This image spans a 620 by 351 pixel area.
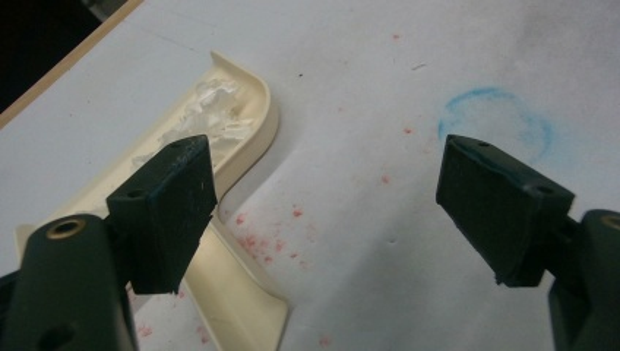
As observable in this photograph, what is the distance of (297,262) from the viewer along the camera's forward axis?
0.482 feet

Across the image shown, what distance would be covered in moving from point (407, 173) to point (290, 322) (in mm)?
85

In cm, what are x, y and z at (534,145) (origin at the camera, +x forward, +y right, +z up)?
(13.6, 9.7, 1.3)

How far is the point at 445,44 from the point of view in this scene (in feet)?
0.587

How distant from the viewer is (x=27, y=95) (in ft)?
1.259

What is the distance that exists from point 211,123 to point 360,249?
111mm

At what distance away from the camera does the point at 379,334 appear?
122mm

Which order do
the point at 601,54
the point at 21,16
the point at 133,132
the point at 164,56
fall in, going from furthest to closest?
1. the point at 21,16
2. the point at 164,56
3. the point at 133,132
4. the point at 601,54

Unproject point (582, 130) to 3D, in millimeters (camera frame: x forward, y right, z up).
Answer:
(132, 114, 19)

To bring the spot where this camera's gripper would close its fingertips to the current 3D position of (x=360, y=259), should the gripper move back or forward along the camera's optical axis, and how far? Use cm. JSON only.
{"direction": "forward", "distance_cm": 3.0}

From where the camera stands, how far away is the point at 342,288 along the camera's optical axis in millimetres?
134

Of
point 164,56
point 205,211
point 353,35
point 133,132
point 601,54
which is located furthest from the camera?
point 164,56

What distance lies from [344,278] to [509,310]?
0.201 ft

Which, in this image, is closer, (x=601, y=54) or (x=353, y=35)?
(x=601, y=54)

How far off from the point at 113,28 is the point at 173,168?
1.193 ft

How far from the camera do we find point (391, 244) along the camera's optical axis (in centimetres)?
13.6

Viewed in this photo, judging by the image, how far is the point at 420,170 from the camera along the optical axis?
0.486 ft

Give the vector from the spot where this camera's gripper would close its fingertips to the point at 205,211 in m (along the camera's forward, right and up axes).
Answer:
(-0.007, -0.038, -0.016)

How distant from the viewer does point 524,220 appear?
71 mm

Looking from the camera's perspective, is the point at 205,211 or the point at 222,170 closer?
the point at 205,211

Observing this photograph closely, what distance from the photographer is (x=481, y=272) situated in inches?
4.72

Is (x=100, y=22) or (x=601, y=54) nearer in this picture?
(x=601, y=54)

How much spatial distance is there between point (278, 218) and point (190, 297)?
54mm

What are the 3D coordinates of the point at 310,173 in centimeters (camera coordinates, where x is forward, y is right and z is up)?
(16.8, 0.0, 0.1)

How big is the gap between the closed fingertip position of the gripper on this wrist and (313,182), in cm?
5.8

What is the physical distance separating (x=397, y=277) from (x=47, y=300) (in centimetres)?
11.2

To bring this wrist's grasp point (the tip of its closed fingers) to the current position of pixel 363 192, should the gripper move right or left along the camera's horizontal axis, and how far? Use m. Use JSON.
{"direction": "right", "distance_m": 0.021}
